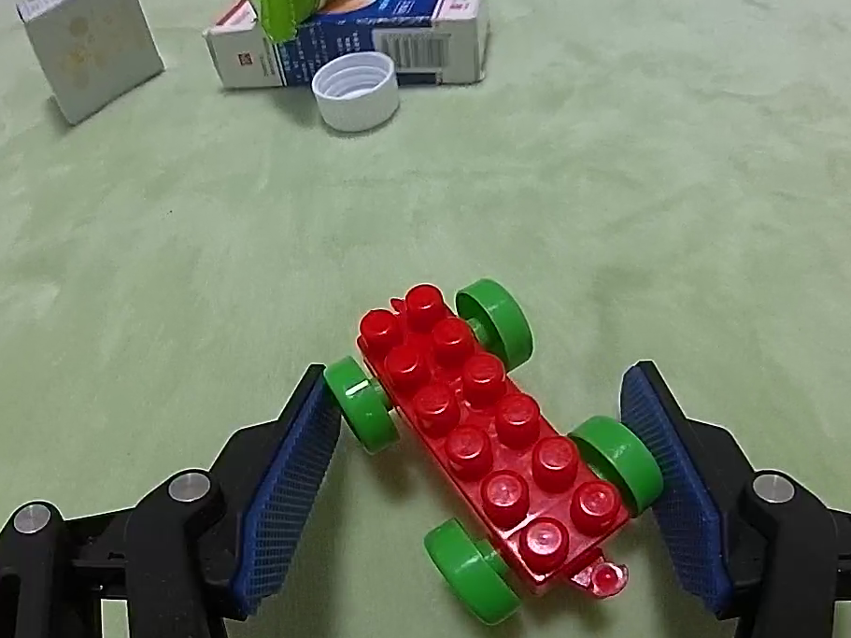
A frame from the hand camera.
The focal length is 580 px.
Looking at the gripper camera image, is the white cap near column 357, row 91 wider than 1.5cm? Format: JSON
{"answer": true}
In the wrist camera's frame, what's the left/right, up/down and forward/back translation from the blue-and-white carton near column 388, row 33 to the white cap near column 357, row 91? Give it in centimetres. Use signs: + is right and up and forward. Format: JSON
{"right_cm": -1.2, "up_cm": -2.2, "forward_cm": 0.3}
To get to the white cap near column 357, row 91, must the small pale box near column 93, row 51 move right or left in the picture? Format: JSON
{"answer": "right"}
